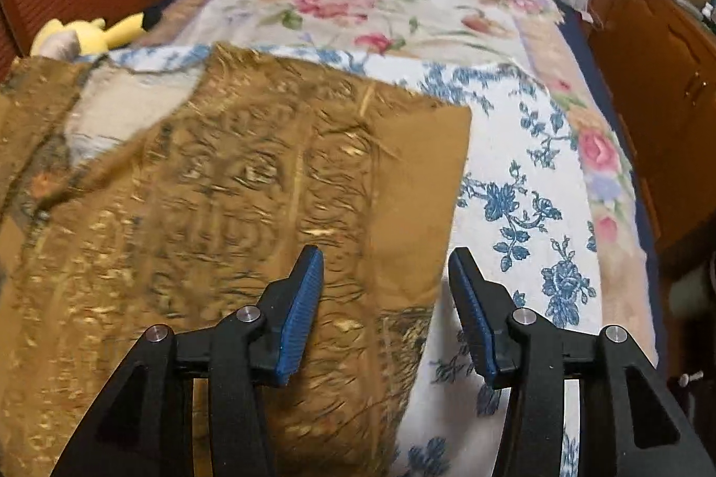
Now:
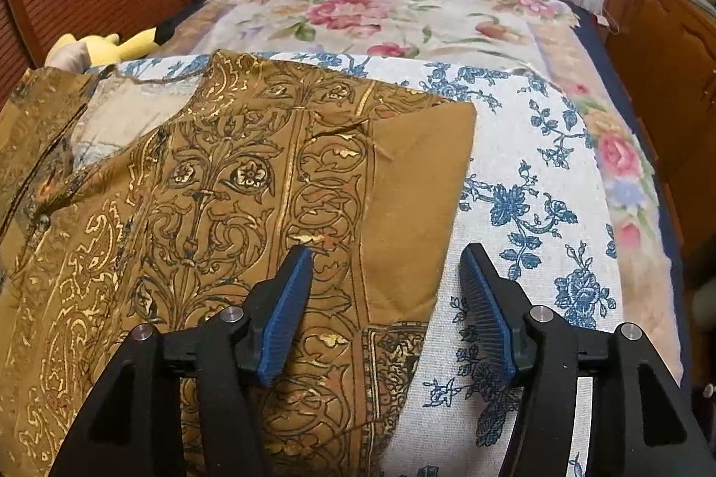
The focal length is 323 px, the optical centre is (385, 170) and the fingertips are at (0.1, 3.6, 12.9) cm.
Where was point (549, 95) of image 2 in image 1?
[538, 99]
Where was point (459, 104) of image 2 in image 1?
[456, 107]
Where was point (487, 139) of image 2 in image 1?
[481, 140]
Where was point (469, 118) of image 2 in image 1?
[466, 120]
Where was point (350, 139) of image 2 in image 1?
[355, 137]
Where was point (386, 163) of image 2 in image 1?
[391, 161]
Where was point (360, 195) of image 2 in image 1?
[367, 191]
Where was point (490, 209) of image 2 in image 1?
[484, 205]
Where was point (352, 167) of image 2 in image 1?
[358, 165]
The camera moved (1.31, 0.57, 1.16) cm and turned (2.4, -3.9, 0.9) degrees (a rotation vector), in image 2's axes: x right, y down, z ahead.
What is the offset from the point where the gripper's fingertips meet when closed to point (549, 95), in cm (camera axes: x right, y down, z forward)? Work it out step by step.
In image 1: (538, 99)
Lens distortion: too large to triangulate
Depth by eye ~ 19.1 cm
Right of the camera ~ 10.9 cm
Down from the camera ~ -5.0 cm
Offset = (right, down, depth) - fingertips = (10.9, -5.0, 19.1) - (0.1, 3.6, 12.9) = (10.8, -8.6, 6.2) cm
Between the fingers? no
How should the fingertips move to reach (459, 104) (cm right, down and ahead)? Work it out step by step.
In image 1: (456, 107)
Lens distortion: small
Corrected for the turn = (456, 107) rotated by (-2.4, 3.9, -0.9) degrees = (478, 119)
Disparity in x = 478 - 459 = 19 px
Pixels from centre = 478 - 385 = 93 px
Depth = (focal length * move right - pixels from centre * move ahead) / disparity = (323 * 1.31 - 93 * 1.16) / 19 = (423.13 - 107.88) / 19 = 315.25 / 19 = 16.6 cm
Right of the camera = (x - centre x) * depth / focal length = (459 - 385) * 16.6 / 323 = 3.8 cm
Down from the camera = (y - centre y) * depth / focal length = (104 - 170) * 16.6 / 323 = -3.4 cm
Offset = (right, down, depth) - fingertips = (3.8, -3.4, 16.6) - (0.1, 3.6, 12.9) = (3.7, -7.0, 3.7) cm
Between the fingers? no
